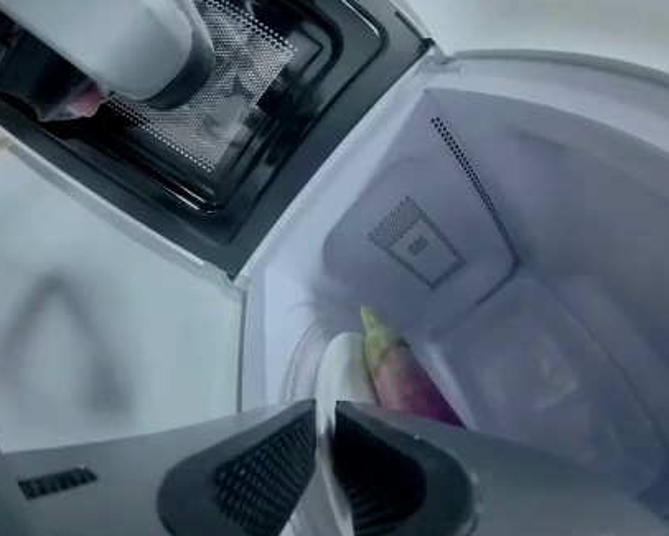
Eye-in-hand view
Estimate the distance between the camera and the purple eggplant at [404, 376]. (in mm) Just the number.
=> 138
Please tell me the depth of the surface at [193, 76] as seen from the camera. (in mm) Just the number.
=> 49
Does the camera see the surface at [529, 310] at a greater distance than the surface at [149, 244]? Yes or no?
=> Yes.
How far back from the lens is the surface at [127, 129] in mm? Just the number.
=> 146
